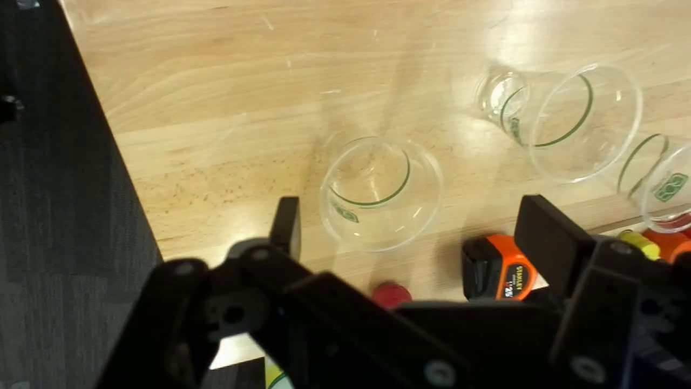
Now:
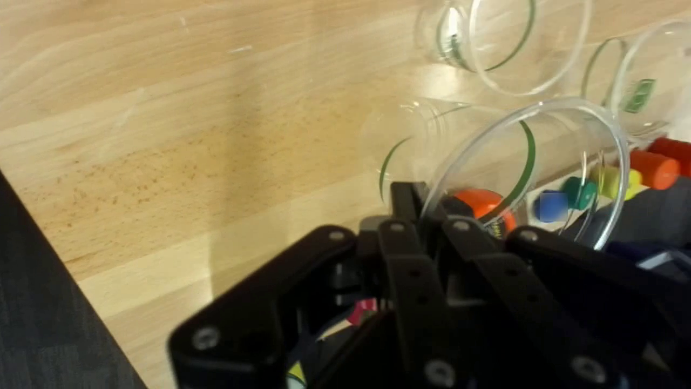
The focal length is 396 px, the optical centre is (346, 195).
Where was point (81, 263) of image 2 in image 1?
[169, 243]
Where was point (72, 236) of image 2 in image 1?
[166, 220]
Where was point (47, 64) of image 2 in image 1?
[176, 84]
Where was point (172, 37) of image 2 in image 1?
[278, 75]
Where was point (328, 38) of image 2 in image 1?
[405, 92]
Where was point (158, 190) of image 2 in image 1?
[241, 195]
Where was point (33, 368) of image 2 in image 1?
[66, 291]
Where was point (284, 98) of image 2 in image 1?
[358, 135]
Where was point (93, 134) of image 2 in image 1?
[199, 143]
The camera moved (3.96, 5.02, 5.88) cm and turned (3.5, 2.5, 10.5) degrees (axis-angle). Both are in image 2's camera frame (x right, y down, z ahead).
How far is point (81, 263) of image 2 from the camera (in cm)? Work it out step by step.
Match in image 1: (169, 243)
Lens distortion: small
With the camera's turn undone = (169, 243) rotated by (-3.5, -2.5, -10.5) degrees = (160, 303)
Parallax in x = 160 - 81 = 79 px
Pixels from centre = 160 - 346 = -186 px
Depth = (focal length · move right - pixels from centre · move ahead) / parallax = (396 · 3.96 - (-186) · 5.88) / 79 = (1568.16 - (-1093.68)) / 79 = 2661.84 / 79 = 33.7 cm
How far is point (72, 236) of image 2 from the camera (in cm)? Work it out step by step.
Match in image 1: (166, 220)
Lens distortion: small
With the camera's turn undone = (166, 220) rotated by (-3.5, -2.5, -10.5) degrees = (153, 280)
Parallax in x = 153 - 72 = 81 px
Pixels from centre = 153 - 346 = -193 px
Depth = (focal length · move right - pixels from centre · move ahead) / parallax = (396 · 3.96 - (-193) · 5.88) / 81 = (1568.16 - (-1134.84)) / 81 = 2703 / 81 = 33.4 cm
